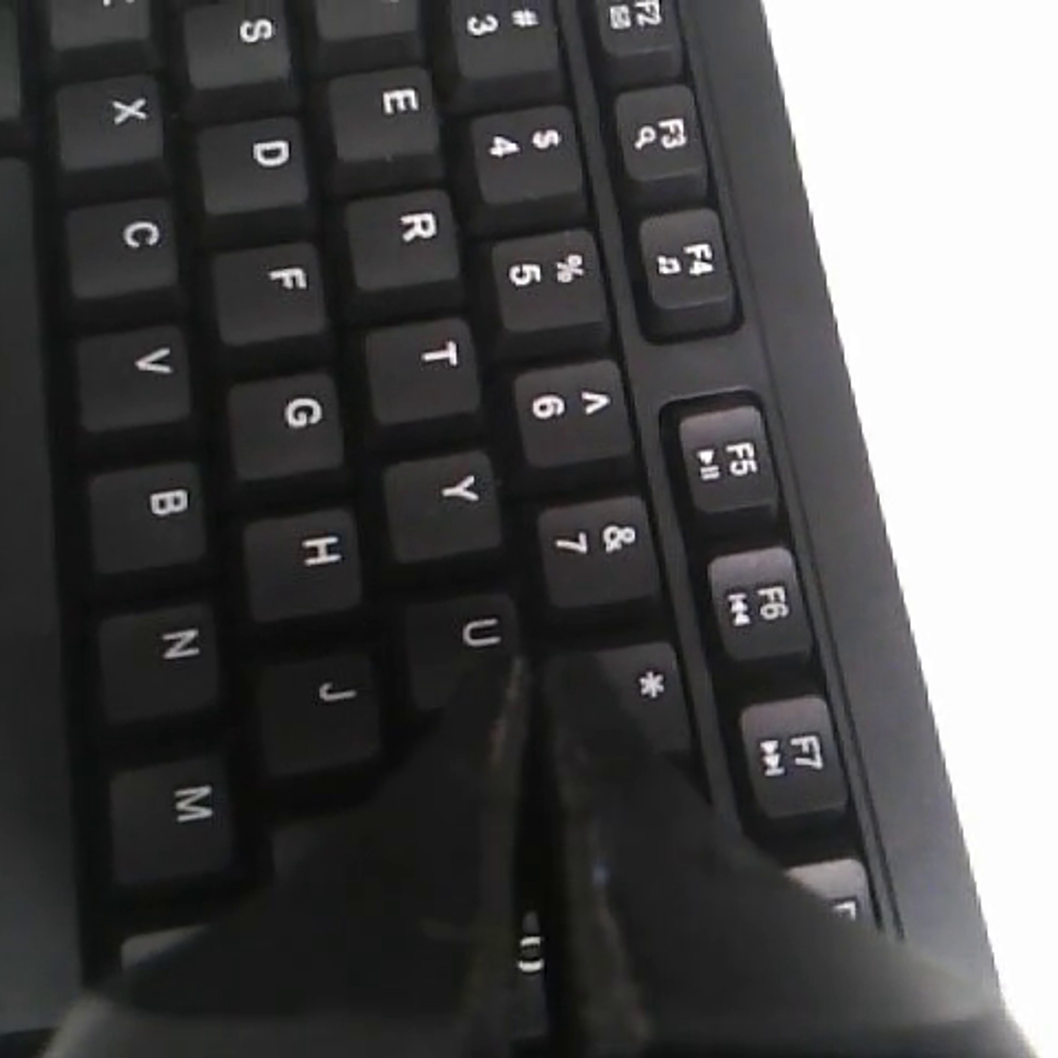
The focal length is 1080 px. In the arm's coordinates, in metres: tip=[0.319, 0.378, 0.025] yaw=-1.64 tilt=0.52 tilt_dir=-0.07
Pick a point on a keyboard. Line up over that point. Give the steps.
Keyboard: pixel (256, 333)
Spot straight below the gripper: (530, 778)
Offset right in the image ≈ -0.037 m
Offset up in the image ≈ 0.058 m
Image right, in the arm's axes = (cos(yaw), sin(yaw)) = (cos(-1.64), sin(-1.64)) = (-0.069, -0.998)
Image up, in the arm's axes = (-sin(yaw), cos(yaw)) = (0.998, -0.069)
Move = offset right × image right + offset up × image up = -0.037 × (-0.069, -0.998) + 0.058 × (0.998, -0.069) = (0.060, 0.033) m
Goal = tip + move = (0.319, 0.378) + (0.060, 0.033) = (0.379, 0.411) m
Length of the move = √(0.060² + 0.033²) = 0.068 m
Already lined up (within 0.02 m)? 0.068 ≥ 0.02, so no
